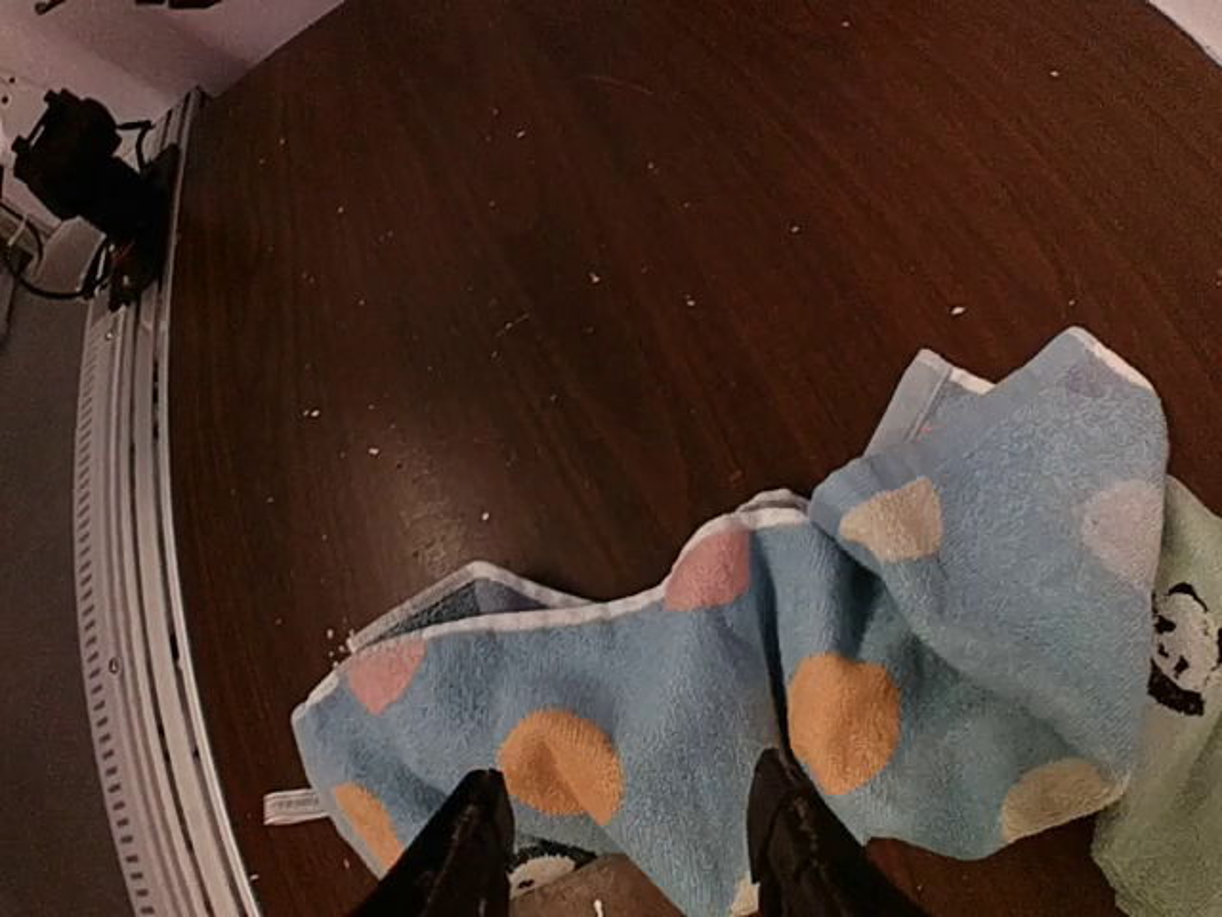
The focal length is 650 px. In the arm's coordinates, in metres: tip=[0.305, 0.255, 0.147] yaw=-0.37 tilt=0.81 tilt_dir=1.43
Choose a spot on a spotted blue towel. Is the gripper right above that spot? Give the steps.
Spotted blue towel: at (930, 625)
Spot straight below the gripper: (704, 750)
Error right in the image ≈ 0.067 m
Error up in the image ≈ 0.030 m
Image right, in the arm's axes = (cos(yaw), sin(yaw)) = (cos(-0.37), sin(-0.37)) = (0.932, -0.362)
Image up, in the arm's axes = (-sin(yaw), cos(yaw)) = (0.362, 0.932)
Move = error right × image right + error up × image up = 0.067 × (0.932, -0.362) + 0.030 × (0.362, 0.932) = (0.073, 0.004) m
Target = tip + move = (0.305, 0.255) + (0.073, 0.004) = (0.378, 0.259) m
Length of the move = √(0.073² + 0.004²) = 0.073 m
Lined up (within 0.02 m)? 0.073 ≥ 0.02, so no
